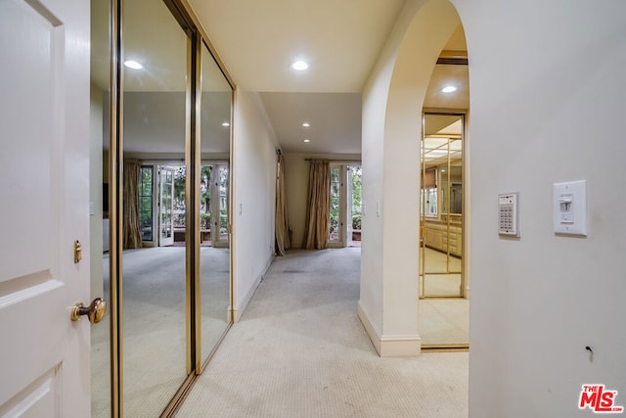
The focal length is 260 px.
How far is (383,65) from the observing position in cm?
201

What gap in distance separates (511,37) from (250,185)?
2.76 m

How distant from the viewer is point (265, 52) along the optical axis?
208 cm

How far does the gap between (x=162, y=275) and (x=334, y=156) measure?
572cm

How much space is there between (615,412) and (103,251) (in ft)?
4.94

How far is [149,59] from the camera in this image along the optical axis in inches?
61.8

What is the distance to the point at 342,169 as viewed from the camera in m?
7.16

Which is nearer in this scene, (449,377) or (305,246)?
(449,377)

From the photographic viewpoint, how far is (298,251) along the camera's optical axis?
6.70 metres

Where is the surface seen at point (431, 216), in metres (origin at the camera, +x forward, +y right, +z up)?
(4.96, 2.25, -0.15)

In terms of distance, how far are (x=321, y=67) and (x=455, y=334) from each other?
2.68m

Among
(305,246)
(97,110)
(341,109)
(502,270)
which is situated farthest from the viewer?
(305,246)

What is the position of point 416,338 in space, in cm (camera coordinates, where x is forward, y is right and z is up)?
(204, 81, -101)

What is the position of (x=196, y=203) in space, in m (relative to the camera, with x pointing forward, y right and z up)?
(1.81, -0.81, 0.04)

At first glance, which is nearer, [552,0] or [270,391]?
[552,0]

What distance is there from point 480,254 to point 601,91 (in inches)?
21.7

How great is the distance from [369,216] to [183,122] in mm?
1731

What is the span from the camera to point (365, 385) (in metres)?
1.70

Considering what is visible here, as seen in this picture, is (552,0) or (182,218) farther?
(182,218)

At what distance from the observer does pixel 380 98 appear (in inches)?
84.0

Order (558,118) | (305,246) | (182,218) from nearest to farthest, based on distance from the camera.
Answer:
(558,118) → (182,218) → (305,246)

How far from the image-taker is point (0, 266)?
511 mm

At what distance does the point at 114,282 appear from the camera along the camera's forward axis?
1072 millimetres
